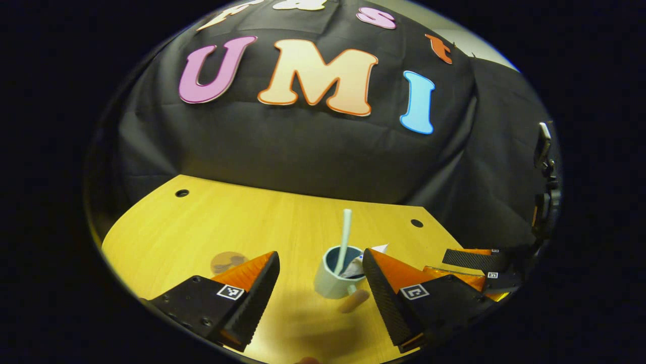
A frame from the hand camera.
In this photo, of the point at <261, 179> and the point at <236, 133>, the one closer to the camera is the point at <236, 133>.
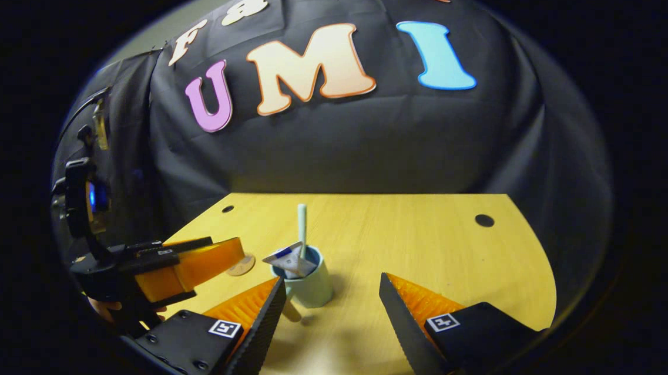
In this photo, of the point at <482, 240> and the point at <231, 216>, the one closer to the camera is the point at <482, 240>.
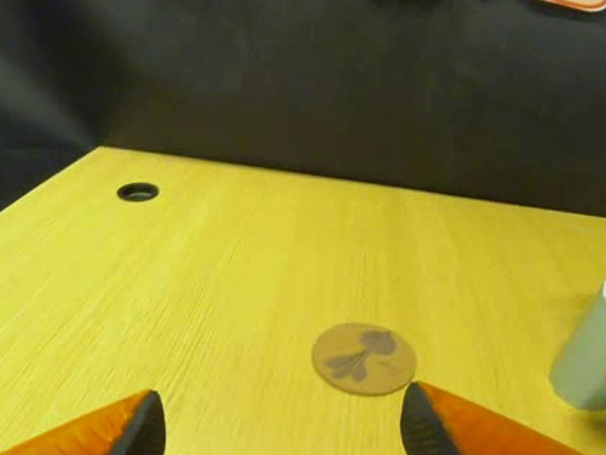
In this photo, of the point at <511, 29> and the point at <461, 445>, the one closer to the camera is the point at <461, 445>.
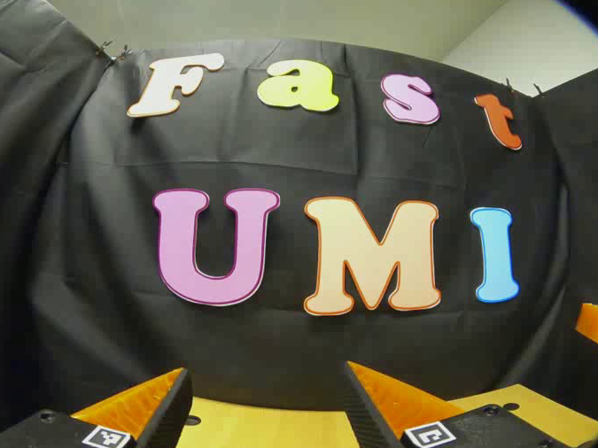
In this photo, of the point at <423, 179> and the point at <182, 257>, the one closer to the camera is the point at <182, 257>.
